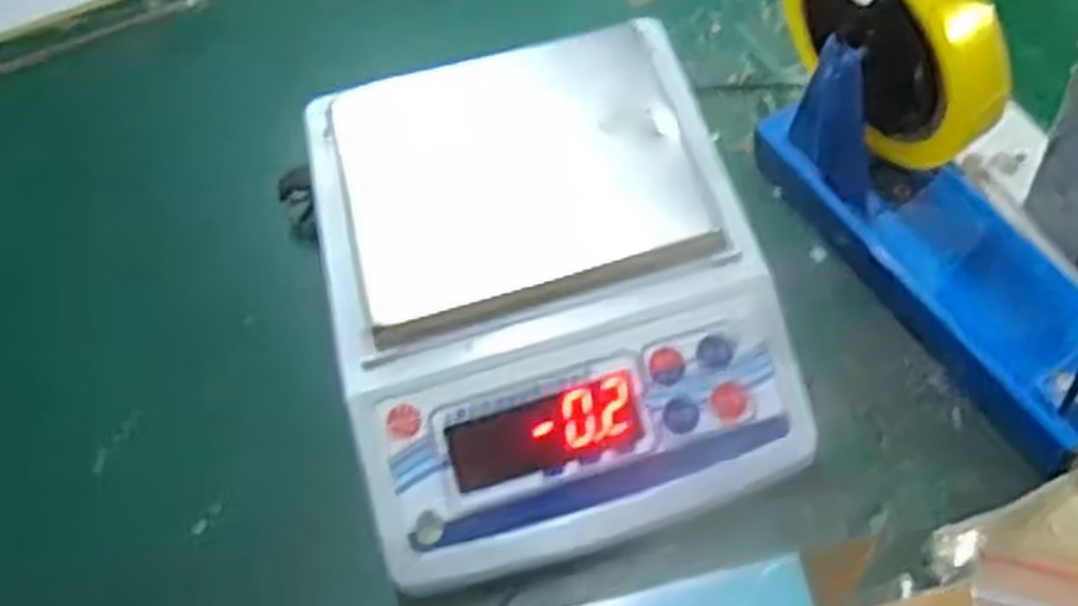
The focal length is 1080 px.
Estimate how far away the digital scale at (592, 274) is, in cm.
46.4
